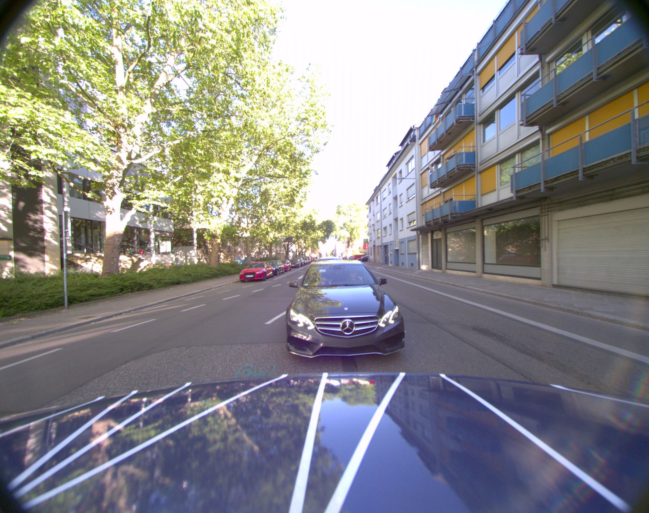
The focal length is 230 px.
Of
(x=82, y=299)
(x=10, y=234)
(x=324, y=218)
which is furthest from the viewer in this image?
(x=324, y=218)

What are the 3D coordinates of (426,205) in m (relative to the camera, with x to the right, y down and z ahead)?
(8.85, -4.67, 20.01)

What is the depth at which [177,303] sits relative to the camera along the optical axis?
9.57 m

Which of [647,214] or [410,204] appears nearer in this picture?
[647,214]

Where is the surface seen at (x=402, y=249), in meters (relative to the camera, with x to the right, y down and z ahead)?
(9.07, -1.11, 26.87)

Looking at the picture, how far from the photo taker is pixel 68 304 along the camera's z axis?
768cm

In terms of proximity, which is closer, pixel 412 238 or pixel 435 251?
pixel 435 251

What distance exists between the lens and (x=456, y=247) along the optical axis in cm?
1680

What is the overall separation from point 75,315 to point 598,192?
1713 centimetres

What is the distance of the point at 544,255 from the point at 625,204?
9.18 feet

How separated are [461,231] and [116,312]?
705 inches

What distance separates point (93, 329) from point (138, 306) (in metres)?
2.61

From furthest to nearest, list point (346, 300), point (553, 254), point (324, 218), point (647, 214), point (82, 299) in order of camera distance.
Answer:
point (324, 218)
point (553, 254)
point (82, 299)
point (647, 214)
point (346, 300)

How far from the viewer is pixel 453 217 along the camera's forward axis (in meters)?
13.1

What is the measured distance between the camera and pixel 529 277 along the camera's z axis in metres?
9.89

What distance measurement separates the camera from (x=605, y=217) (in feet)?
23.6

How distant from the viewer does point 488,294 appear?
922 centimetres

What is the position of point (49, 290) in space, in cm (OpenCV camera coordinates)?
(-921, 104, 759)

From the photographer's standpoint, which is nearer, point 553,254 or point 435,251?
point 553,254

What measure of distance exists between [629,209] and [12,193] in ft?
86.0

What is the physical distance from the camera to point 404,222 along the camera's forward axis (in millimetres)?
25341

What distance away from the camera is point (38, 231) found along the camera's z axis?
13.2 meters

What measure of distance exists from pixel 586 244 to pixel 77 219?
3301cm
